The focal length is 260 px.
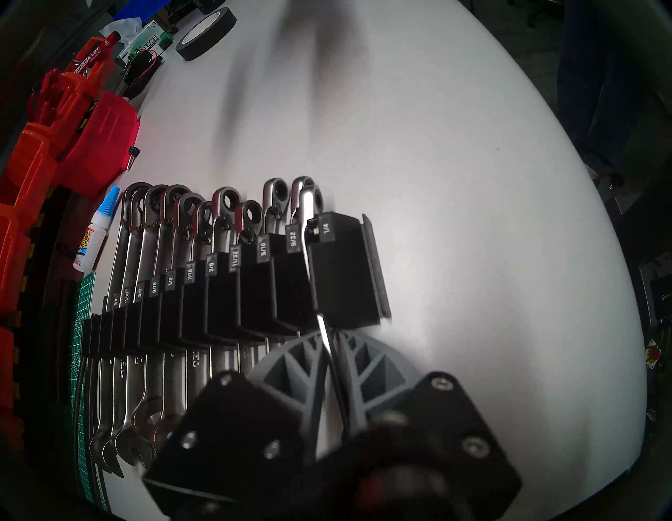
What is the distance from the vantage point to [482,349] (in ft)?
0.34

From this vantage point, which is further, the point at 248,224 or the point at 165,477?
the point at 248,224

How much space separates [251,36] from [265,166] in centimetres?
25.1

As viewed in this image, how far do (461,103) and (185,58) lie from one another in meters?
0.45

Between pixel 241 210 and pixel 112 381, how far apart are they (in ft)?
0.53

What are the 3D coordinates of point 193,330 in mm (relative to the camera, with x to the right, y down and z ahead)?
(-74, 37, 128)

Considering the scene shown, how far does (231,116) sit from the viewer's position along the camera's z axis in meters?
0.23

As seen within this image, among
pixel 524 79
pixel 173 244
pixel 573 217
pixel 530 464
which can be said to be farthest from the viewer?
pixel 173 244

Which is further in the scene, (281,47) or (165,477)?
(281,47)

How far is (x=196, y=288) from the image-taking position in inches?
5.49

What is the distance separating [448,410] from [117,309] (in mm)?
206

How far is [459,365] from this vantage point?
0.345 feet

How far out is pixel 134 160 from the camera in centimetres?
29.9

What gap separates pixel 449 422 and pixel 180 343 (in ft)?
0.45

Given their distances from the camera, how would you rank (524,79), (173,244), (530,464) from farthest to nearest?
(173,244) → (524,79) → (530,464)

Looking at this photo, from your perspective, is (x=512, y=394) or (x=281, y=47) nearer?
(x=512, y=394)

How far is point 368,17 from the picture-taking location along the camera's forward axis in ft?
0.69

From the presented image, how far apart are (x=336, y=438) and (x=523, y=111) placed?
0.20 m

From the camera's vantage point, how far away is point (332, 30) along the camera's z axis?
22.1 cm

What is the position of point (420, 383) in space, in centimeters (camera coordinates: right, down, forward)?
(2.6, 3.7, 7.5)

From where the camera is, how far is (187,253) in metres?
0.18

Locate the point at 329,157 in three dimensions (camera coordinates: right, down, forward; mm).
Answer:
(-4, -69, 167)

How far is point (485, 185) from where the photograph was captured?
12.4 centimetres
